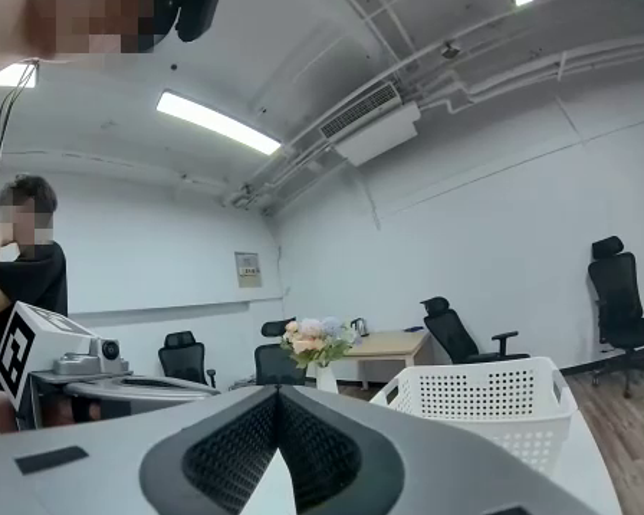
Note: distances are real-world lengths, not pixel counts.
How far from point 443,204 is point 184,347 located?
332.9 centimetres

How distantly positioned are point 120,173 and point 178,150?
777 mm

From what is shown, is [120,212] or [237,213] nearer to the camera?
[120,212]

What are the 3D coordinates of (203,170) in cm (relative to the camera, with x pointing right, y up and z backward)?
(-151.4, 118.4, -250.2)

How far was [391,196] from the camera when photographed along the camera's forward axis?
2809 millimetres

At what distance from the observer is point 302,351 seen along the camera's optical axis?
67.9cm

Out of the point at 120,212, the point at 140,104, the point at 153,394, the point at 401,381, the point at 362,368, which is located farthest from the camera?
the point at 362,368

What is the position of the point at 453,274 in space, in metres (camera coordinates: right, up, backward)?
(1.494, -0.165, -2.350)

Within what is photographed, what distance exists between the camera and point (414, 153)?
267.7 cm

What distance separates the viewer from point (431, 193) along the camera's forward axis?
100.08 inches

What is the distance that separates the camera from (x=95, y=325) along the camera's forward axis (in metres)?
1.384

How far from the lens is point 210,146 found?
2.348 meters

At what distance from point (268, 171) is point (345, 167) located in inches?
45.47

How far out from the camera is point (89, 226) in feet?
4.978

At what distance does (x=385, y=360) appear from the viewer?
2648 millimetres

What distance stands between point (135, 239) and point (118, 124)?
1.295 meters

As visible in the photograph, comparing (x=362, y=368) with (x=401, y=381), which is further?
(x=362, y=368)
